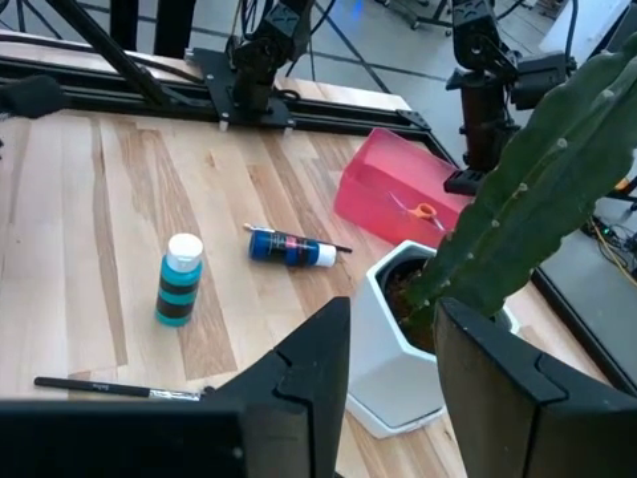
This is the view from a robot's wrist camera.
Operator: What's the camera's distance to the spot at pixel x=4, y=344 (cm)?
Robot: Roughly 36.5 centimetres from the viewpoint.
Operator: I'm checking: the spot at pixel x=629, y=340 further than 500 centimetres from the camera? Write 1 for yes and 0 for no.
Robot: 0
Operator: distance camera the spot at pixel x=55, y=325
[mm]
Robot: About 388 millimetres from the camera.
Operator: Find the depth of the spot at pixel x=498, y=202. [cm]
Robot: 27.9 centimetres or so.
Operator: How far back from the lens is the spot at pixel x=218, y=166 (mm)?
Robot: It's 609 millimetres away.
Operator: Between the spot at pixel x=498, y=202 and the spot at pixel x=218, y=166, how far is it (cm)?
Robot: Estimated: 42.5 centimetres.
